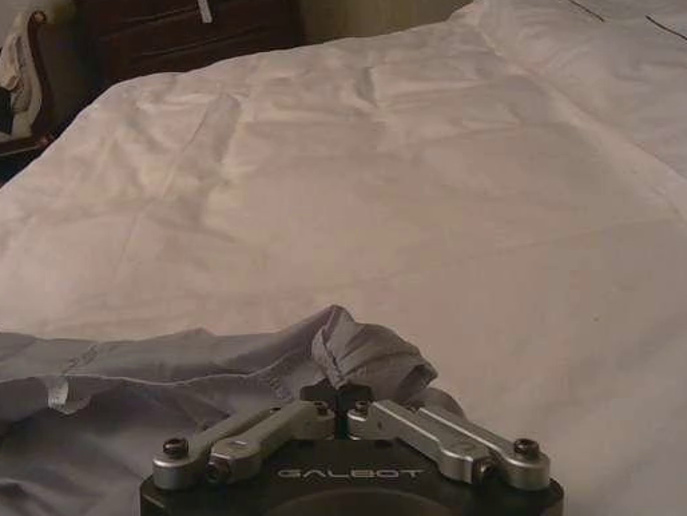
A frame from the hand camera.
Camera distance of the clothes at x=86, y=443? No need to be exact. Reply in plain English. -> The clothes at x=86, y=443 are at a depth of 35 centimetres.
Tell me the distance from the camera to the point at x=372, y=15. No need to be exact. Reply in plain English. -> As far as I can tell, the point at x=372, y=15 is 338 centimetres from the camera.
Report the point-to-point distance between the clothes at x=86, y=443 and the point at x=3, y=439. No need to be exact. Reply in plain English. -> The distance of the clothes at x=86, y=443 from the point at x=3, y=439 is about 9 centimetres.
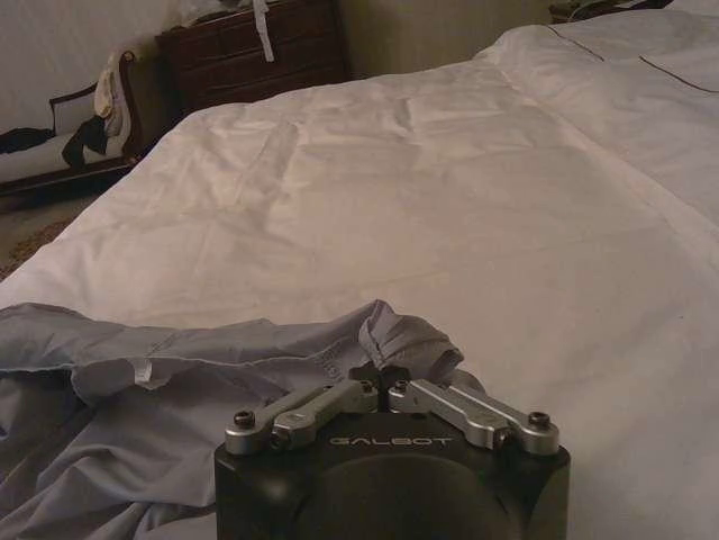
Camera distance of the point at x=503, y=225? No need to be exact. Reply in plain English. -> The point at x=503, y=225 is at a depth of 57 centimetres.
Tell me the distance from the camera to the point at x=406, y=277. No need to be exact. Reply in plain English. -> As far as I can tell, the point at x=406, y=277 is 53 centimetres from the camera.
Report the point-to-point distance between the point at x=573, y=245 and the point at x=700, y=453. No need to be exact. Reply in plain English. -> The distance of the point at x=573, y=245 from the point at x=700, y=453 is about 26 centimetres.
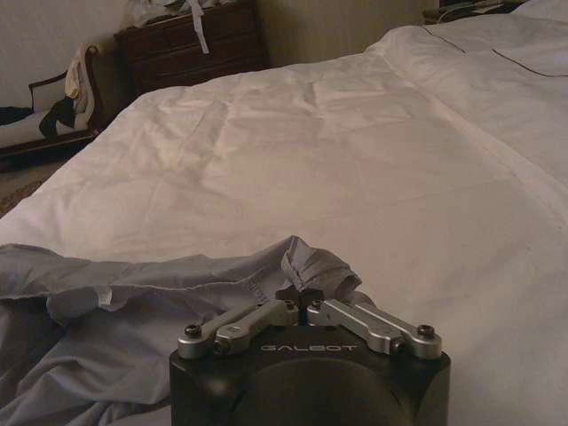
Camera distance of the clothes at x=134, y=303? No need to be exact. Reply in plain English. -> The clothes at x=134, y=303 are at a depth of 34 centimetres.
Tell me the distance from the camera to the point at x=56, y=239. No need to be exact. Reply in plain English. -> As far as I can tell, the point at x=56, y=239 is 66 centimetres from the camera.
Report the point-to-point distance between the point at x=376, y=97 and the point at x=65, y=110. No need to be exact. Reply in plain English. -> The distance of the point at x=376, y=97 from the point at x=65, y=110 is about 294 centimetres.
